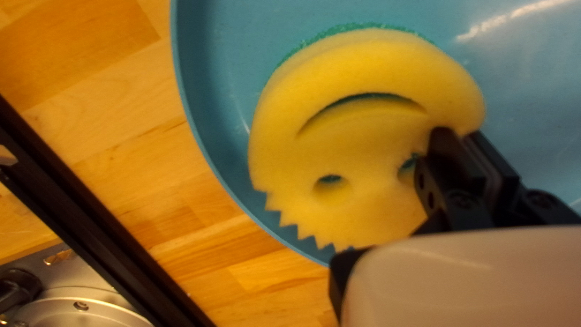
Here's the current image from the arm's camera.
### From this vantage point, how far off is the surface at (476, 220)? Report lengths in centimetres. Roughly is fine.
approx. 10 centimetres

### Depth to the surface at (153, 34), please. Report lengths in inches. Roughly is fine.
approx. 7 inches

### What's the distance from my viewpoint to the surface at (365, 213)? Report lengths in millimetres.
approx. 174 millimetres

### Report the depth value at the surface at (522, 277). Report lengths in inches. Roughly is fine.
approx. 3 inches

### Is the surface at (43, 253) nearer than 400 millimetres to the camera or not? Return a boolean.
true

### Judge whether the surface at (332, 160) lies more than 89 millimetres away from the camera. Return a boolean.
true

